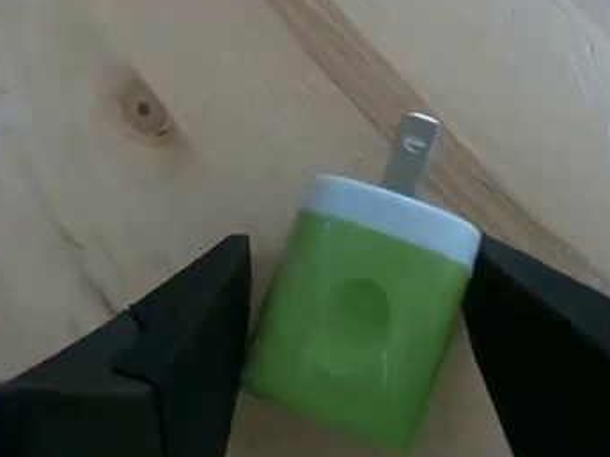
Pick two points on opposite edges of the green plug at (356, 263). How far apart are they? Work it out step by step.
True span: about 2.9 cm
Edge pixels: (289, 240), (459, 299)
Apparent span = sqrt((459 - 289)^2 + (299 - 240)^2) = 180 px
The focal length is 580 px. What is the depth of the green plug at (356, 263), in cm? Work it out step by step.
Distance = focal length * true span / apparent span = 580 * 2.9 / 180 = 9.3 cm
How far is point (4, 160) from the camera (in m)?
0.118
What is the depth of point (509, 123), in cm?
12.4
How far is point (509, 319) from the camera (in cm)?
8.5
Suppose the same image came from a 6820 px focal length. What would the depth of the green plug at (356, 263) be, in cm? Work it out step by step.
Distance = focal length * true span / apparent span = 6820 * 2.9 / 180 = 109.9 cm
